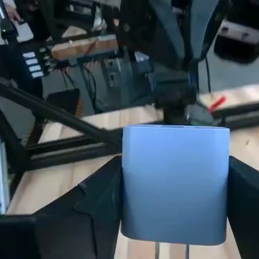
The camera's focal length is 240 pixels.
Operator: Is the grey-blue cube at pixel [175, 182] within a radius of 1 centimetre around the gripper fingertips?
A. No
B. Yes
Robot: A
